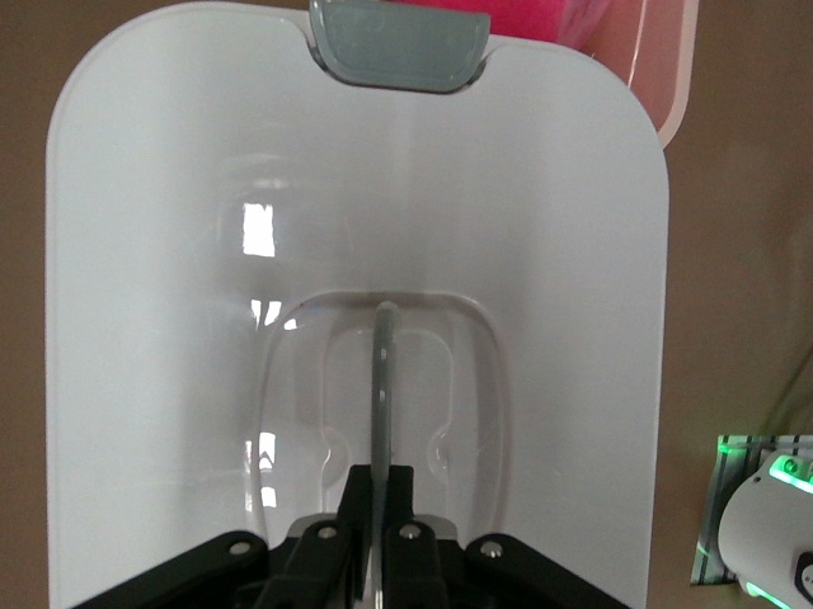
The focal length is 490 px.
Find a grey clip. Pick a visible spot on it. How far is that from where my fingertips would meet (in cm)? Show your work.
Where the fingertips would meet: at (379, 495), depth ≈ 16.4 cm
Grey clip: at (374, 43), depth ≈ 16.5 cm
Forward = object depth - fingertip depth = 16.5 - 16.4 = 0.1 cm
Right of the fingertips ≈ -0.2 cm
Down from the fingertips ≈ -15.2 cm
Straight-line distance = √(forward² + right² + down²) = √(0.1² + (-0.2)² + (-15.2)²) = 15.2 cm
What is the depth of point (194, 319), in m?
0.176
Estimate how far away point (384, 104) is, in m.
0.174
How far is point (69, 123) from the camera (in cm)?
15.6
